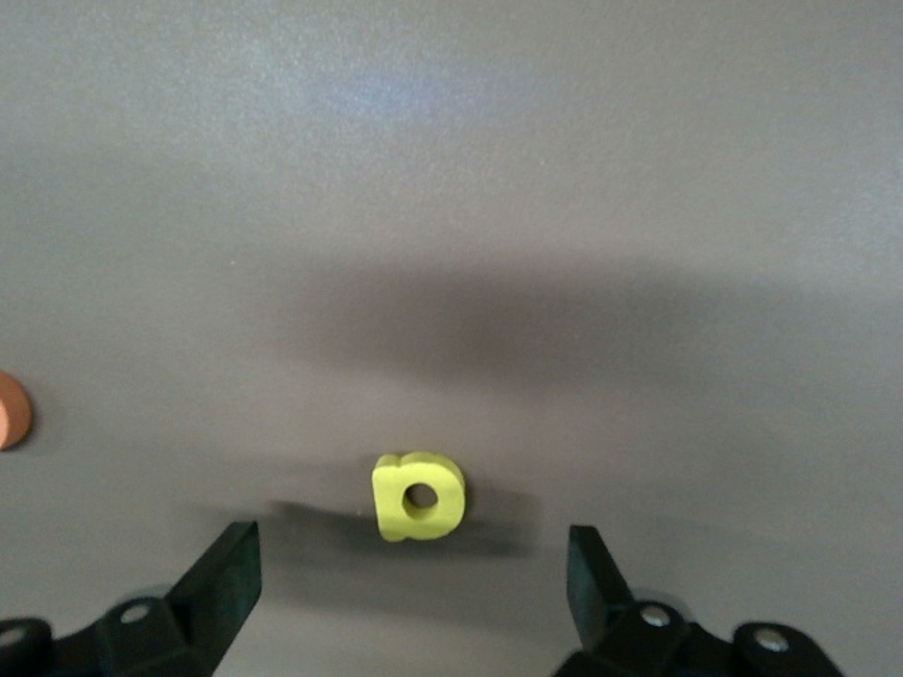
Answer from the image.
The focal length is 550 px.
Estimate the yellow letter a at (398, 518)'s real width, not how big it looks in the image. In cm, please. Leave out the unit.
2.5
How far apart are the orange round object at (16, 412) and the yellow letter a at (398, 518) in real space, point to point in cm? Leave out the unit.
11.1
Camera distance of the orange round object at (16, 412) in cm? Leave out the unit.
15.1
